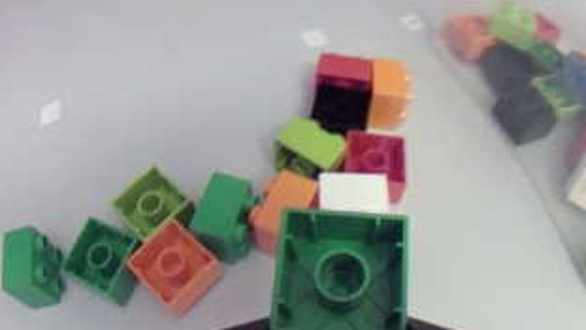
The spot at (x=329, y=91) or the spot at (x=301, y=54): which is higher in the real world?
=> spot at (x=329, y=91)
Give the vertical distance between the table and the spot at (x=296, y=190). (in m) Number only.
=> 0.031
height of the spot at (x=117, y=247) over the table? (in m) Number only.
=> 0.016
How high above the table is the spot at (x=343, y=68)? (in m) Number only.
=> 0.030
